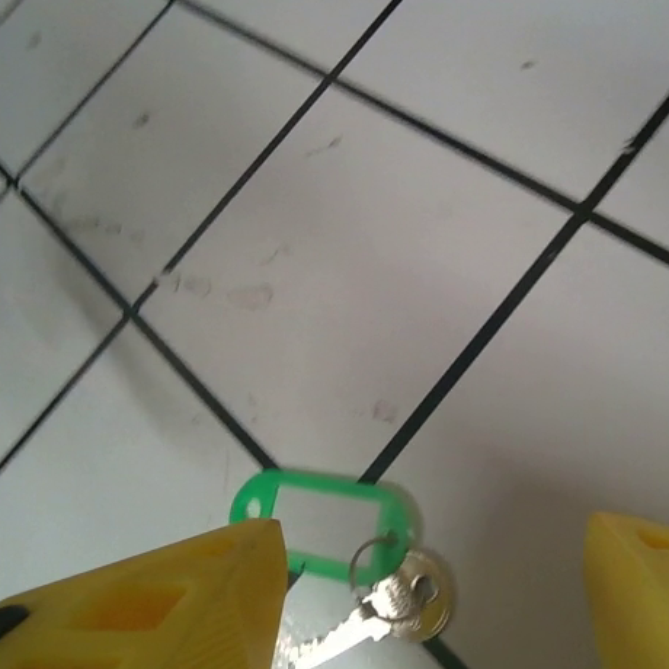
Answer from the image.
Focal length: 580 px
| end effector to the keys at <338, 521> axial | 34 millimetres |
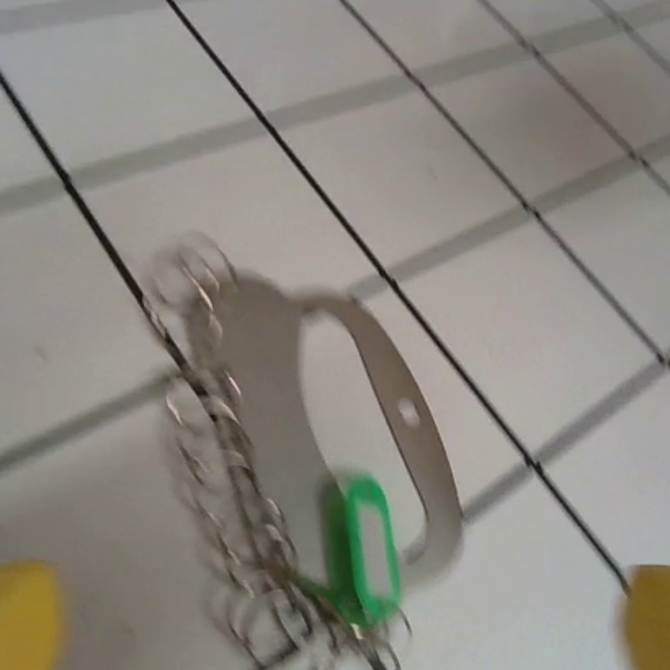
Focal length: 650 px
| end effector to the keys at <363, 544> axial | 98 millimetres |
